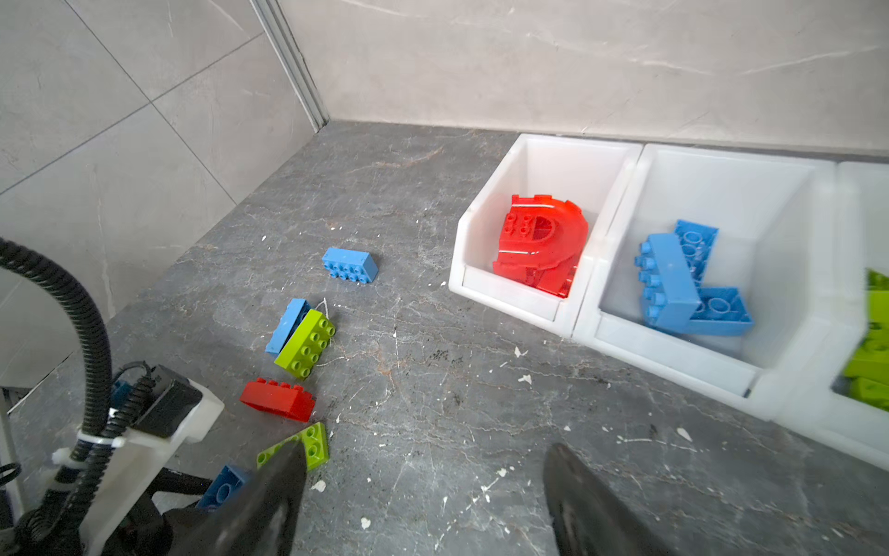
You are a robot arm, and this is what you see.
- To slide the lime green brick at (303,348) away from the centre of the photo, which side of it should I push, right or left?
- Right
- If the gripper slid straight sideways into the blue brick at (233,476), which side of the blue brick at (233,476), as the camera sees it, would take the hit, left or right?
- Right
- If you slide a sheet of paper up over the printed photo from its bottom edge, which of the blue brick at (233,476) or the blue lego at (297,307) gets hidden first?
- The blue brick
